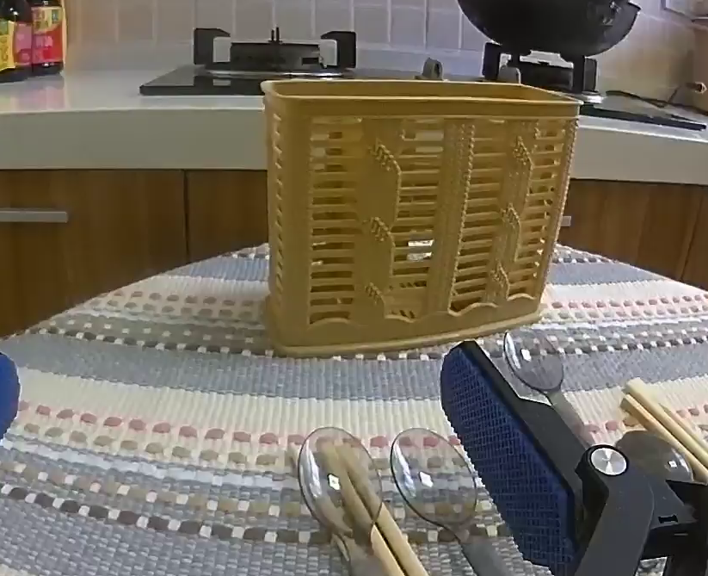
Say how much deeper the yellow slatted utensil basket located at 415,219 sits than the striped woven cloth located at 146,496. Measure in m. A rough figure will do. 0.08 m
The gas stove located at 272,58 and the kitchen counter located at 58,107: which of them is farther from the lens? the gas stove
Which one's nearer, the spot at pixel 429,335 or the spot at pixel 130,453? the spot at pixel 130,453
